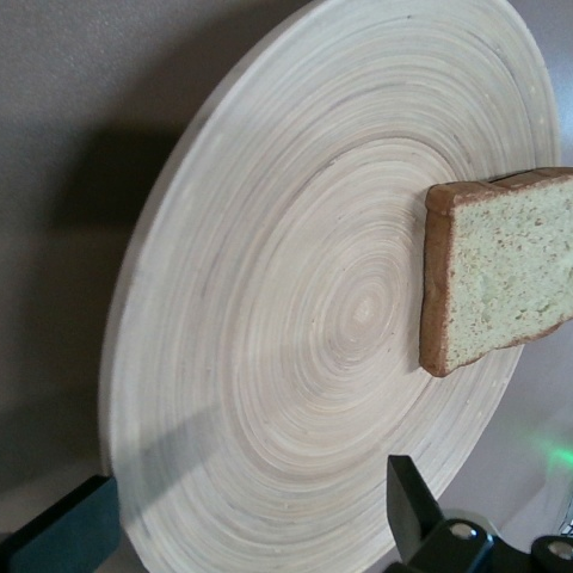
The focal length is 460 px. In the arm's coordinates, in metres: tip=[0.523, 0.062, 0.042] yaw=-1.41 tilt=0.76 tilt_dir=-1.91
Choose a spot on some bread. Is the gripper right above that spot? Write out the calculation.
Bread: at (521, 245)
Where the gripper would land: (216, 432)
Gap right in the picture ≈ 0.190 m
Gap up in the picture ≈ 0.039 m
Picture right, in the arm's axes = (cos(yaw), sin(yaw)) = (cos(-1.41), sin(-1.41)) = (0.160, -0.987)
Picture up, in the arm's axes = (-sin(yaw), cos(yaw)) = (0.987, 0.160)
Move = gap right × picture right + gap up × picture up = 0.190 × (0.160, -0.987) + 0.039 × (0.987, 0.160) = (0.069, -0.181) m
New position = tip + move = (0.523, 0.062) + (0.069, -0.181) = (0.592, -0.119) m
Distance to move = √(0.069² + (-0.181)²) = 0.194 m
Lined up (within 0.02 m)? 0.194 ≥ 0.02, so no
